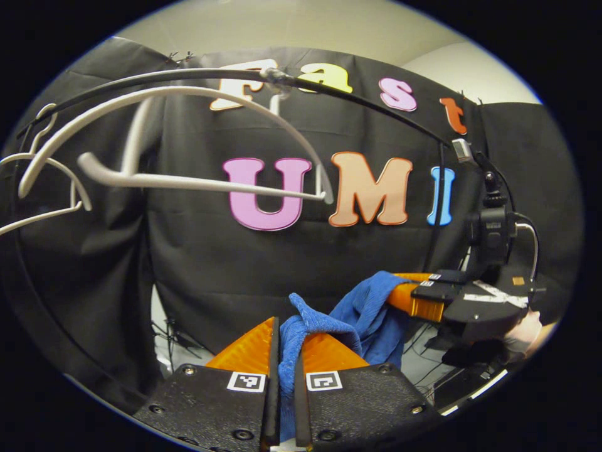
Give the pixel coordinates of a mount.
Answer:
[493,189]

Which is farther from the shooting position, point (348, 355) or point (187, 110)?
point (187, 110)

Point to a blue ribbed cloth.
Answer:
(345, 326)

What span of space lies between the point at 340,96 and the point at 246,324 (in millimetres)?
880

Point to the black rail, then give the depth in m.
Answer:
(361,100), 0.222 m

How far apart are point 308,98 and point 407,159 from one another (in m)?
0.448

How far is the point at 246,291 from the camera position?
0.698 meters

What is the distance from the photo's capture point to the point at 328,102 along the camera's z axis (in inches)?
23.98

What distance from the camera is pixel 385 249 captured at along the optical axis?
702 mm

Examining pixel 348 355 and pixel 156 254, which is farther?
pixel 156 254

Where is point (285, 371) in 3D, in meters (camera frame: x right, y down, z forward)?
(-0.006, 0.079, 0.072)

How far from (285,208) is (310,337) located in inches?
22.40

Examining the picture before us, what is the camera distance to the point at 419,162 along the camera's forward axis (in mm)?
644

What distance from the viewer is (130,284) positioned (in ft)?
1.664

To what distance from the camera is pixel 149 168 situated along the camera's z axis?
61.9 centimetres

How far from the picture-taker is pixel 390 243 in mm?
699

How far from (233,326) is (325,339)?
31.54 inches

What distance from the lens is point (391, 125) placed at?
0.614 metres

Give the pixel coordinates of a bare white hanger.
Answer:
(167, 138)

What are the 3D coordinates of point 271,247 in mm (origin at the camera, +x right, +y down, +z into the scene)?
(-101, 82, 675)
